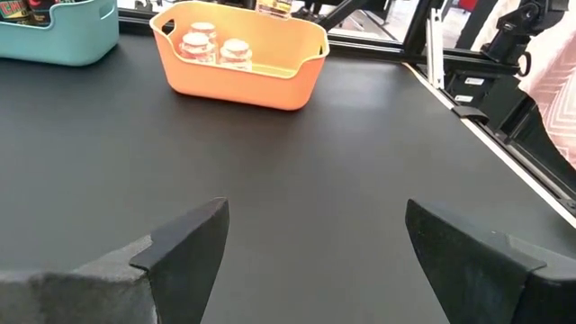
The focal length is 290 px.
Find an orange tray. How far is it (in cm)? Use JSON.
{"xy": [286, 40], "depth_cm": 43.9}
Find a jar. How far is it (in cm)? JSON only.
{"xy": [235, 50], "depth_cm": 36.2}
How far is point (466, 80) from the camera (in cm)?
64.0
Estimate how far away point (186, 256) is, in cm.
7.4
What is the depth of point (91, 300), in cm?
4.4
